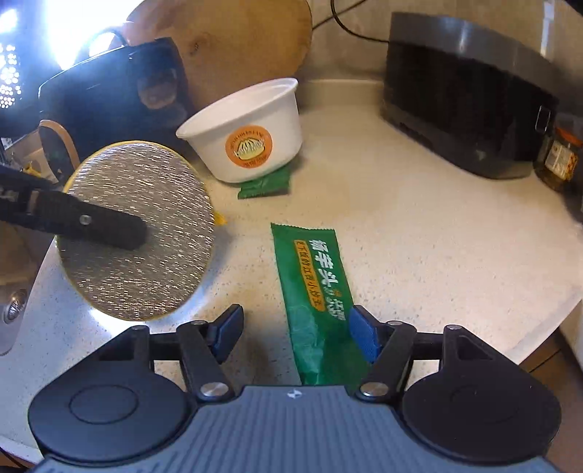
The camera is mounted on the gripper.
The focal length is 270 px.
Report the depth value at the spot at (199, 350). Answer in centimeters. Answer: 7.4 cm
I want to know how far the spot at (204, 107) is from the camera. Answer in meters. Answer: 0.395 m
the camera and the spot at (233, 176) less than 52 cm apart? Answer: yes
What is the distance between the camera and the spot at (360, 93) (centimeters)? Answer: 55.0 cm
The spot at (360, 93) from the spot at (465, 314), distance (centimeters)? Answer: 55.5 cm
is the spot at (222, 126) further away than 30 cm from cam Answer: no
